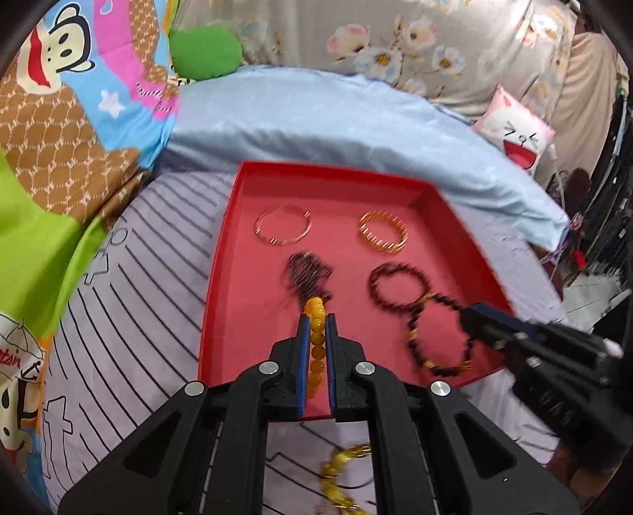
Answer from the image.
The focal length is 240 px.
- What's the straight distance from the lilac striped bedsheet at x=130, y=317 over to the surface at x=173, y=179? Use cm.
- 20.7 cm
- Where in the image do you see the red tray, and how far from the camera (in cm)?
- x=221, y=277, 16.4 cm
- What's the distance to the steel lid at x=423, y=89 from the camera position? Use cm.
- steel lid not found
